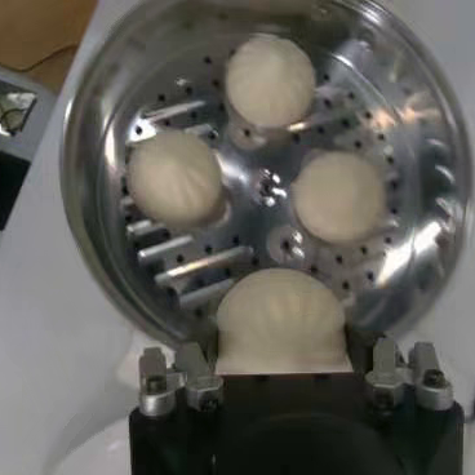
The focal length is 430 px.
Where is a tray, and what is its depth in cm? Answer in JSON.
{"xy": [267, 239], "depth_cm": 35.9}
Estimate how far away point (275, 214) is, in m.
0.361
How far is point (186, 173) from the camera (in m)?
0.310
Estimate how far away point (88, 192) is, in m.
0.308
